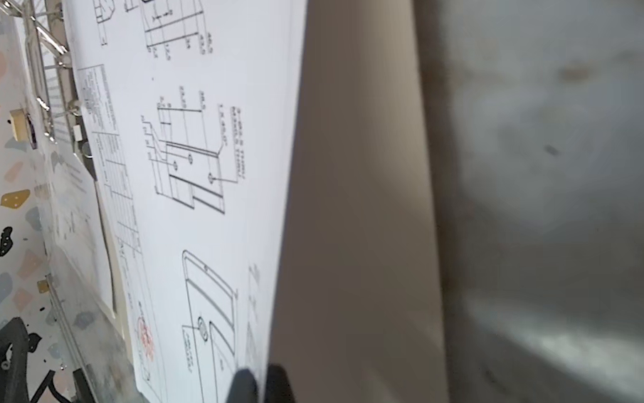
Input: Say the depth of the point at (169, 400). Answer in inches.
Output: around 9.7 in
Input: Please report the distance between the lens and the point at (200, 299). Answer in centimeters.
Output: around 17.4 cm
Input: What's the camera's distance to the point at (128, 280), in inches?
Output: around 10.4 in
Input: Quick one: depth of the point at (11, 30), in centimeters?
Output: around 54.6 cm
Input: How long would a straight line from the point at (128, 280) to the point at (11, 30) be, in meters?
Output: around 0.475 m
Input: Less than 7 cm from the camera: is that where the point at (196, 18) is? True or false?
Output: false
